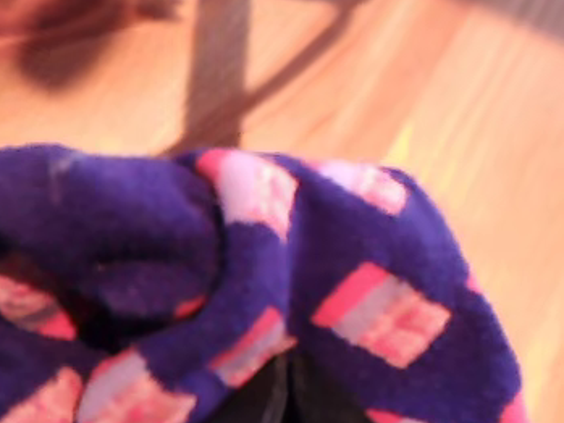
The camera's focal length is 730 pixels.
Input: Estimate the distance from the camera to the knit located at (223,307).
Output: ~11.4 centimeters
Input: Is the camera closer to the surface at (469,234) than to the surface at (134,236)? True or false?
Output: false
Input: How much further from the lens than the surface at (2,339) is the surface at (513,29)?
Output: ~5.8 centimeters
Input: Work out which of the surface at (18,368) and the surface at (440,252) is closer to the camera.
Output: the surface at (18,368)
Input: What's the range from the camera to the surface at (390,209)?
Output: ~13.3 centimeters
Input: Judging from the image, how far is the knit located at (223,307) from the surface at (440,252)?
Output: ~4.5 centimeters
